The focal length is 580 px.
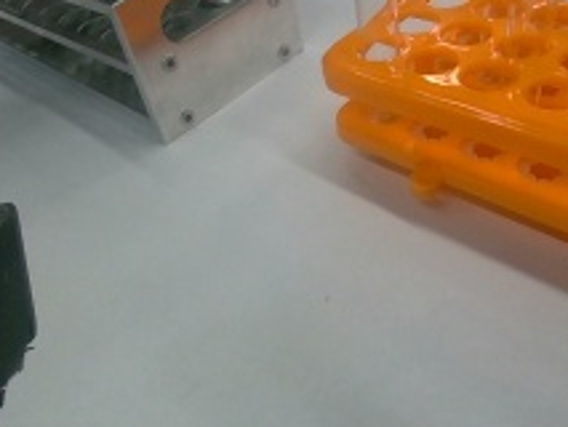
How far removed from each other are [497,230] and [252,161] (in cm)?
11.2

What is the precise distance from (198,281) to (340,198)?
0.07m

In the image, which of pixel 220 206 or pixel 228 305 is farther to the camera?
pixel 220 206

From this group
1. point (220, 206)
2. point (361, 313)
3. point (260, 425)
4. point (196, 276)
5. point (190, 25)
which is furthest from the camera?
point (190, 25)

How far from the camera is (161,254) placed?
0.766 ft

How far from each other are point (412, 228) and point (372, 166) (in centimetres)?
4.1

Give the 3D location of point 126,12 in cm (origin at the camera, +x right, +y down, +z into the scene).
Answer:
(-6.7, -8.6, 24.7)

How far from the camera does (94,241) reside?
24.8cm

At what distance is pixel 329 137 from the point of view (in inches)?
10.60

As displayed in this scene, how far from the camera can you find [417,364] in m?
0.18

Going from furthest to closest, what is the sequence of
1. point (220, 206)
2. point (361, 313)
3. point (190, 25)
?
point (190, 25)
point (220, 206)
point (361, 313)

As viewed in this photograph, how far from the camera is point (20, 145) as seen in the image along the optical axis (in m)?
0.32

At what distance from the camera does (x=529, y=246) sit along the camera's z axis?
202mm

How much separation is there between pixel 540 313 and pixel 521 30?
10.0 centimetres

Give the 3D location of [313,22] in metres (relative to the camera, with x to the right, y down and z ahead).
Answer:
(0.018, -0.116, 0.356)

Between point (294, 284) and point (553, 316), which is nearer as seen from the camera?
point (553, 316)

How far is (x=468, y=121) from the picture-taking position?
0.19 m

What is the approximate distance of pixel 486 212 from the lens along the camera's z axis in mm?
217

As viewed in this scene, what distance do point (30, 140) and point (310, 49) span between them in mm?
165

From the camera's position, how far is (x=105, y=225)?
0.25 meters

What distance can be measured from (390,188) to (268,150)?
0.06 m

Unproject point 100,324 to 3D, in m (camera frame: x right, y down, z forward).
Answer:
(-0.068, 0.041, 0.213)

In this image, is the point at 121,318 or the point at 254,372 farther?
the point at 121,318
